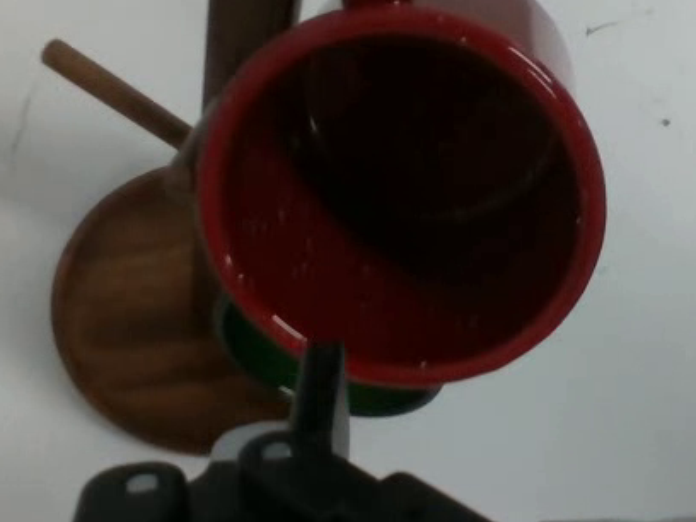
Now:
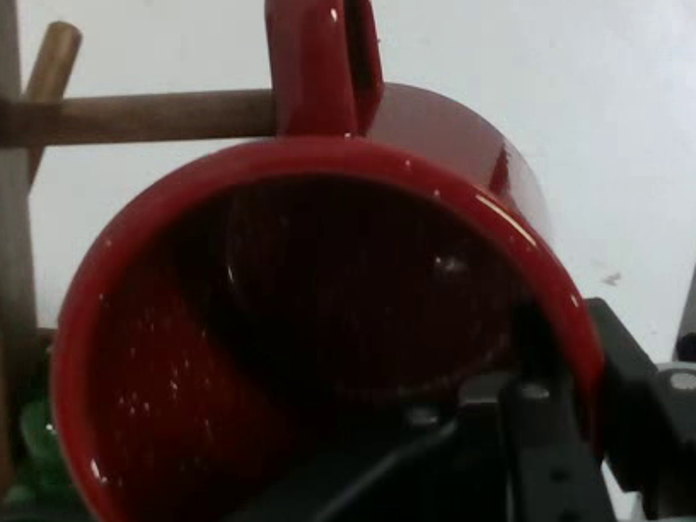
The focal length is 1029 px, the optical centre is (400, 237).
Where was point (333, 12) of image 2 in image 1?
moved
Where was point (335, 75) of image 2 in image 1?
moved
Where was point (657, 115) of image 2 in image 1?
out of view
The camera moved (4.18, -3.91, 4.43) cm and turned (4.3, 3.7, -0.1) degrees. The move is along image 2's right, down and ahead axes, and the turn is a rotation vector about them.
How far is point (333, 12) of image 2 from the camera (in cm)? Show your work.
Match in image 1: it moved, so can't triangulate
Estimated depth ≈ 17.1 cm
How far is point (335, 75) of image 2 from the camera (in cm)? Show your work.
Match in image 1: it moved, so can't triangulate
Estimated depth ≈ 17.0 cm
